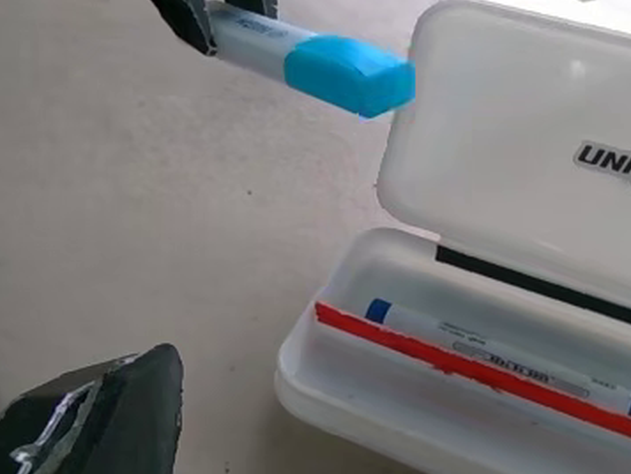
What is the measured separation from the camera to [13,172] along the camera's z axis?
328 millimetres

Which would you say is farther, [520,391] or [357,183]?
[357,183]

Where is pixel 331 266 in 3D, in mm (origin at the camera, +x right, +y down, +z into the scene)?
(7, 12, 282)

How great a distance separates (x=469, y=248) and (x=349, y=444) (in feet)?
0.31

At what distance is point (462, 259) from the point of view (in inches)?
10.73

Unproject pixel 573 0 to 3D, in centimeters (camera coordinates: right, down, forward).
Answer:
(15.6, -14.2, 42.3)

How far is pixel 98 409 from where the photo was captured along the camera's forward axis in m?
0.07

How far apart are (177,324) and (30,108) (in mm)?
164

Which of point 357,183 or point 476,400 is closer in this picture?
point 476,400

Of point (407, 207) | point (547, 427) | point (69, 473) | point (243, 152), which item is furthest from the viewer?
point (243, 152)

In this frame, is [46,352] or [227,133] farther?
[227,133]

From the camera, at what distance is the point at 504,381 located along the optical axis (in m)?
0.23

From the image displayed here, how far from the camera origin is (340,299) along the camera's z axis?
0.26 metres

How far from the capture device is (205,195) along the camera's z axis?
313mm

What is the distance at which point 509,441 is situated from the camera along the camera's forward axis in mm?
219

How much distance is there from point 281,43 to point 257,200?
77mm

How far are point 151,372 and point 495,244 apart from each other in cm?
20.1

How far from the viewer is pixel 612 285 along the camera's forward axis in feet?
0.82

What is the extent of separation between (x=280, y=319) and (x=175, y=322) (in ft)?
0.13

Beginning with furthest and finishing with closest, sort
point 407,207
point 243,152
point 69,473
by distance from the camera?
point 243,152 > point 407,207 > point 69,473

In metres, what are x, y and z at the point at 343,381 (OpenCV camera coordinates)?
(0.010, 0.050, 0.239)

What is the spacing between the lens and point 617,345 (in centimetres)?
24.1

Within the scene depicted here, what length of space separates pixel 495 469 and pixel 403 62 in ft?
0.45
